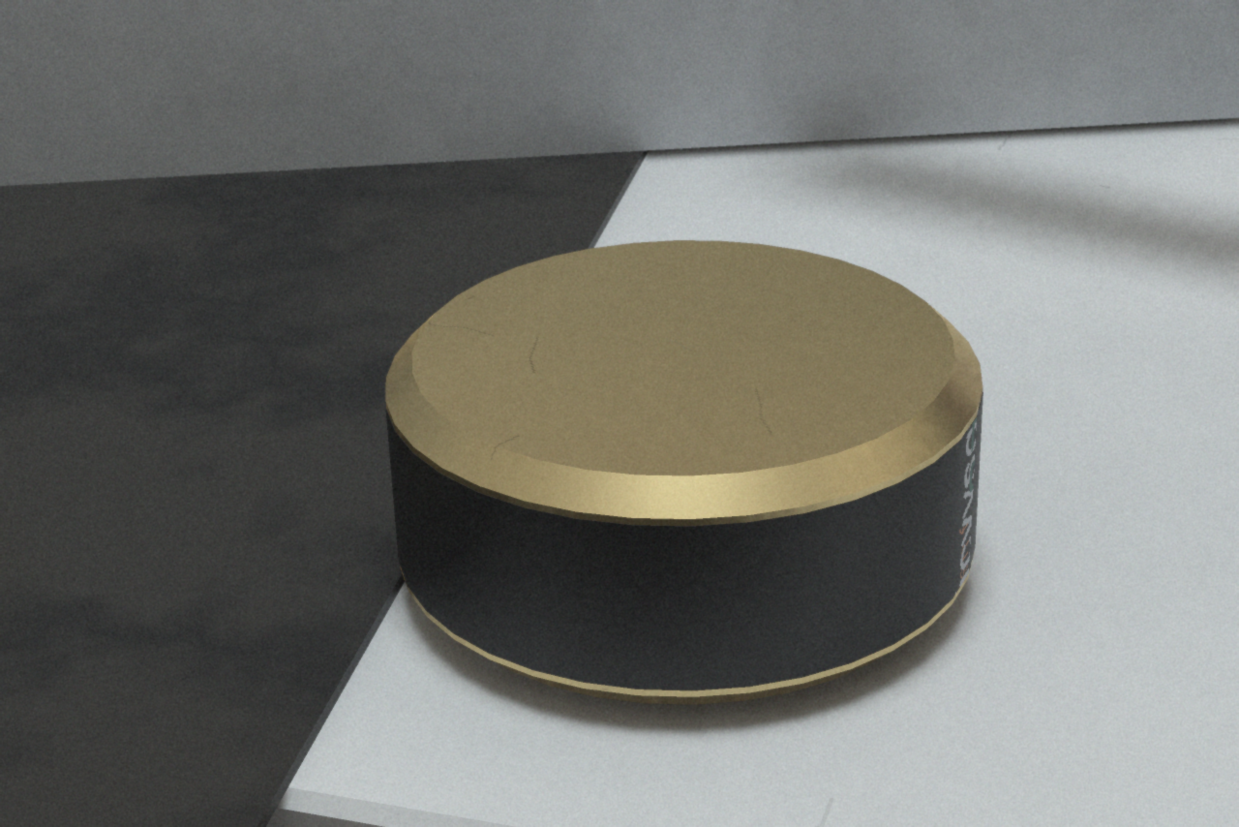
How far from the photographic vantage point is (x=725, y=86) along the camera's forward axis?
0.484 m

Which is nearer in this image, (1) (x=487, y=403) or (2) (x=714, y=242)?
(1) (x=487, y=403)

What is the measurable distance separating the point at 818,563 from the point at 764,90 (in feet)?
0.701

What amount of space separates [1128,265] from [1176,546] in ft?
0.348

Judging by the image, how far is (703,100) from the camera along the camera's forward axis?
19.10 inches

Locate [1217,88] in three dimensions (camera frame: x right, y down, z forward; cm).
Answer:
(13.1, -7.1, 49.4)

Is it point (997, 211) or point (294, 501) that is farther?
point (997, 211)

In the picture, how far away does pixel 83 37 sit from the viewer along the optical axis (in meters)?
0.468

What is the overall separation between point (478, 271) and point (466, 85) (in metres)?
0.063

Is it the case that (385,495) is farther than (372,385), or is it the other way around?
(372,385)

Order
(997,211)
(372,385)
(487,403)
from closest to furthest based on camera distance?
(487,403)
(372,385)
(997,211)

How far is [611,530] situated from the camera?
0.286 metres

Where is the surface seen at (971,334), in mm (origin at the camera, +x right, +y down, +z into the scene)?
(64, -14, 407)

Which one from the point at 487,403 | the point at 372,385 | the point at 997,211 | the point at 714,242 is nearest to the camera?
the point at 487,403

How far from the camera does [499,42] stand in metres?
0.475

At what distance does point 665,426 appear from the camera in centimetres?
29.8

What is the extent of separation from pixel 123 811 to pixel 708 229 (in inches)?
8.17

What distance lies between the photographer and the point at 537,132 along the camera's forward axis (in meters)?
0.485

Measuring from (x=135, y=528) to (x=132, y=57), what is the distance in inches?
6.11

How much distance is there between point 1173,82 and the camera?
49.2cm

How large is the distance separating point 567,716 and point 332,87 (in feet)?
0.695

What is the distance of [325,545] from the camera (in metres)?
0.342

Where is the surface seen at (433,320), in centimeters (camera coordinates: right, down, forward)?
(-2.7, -1.4, 33.0)
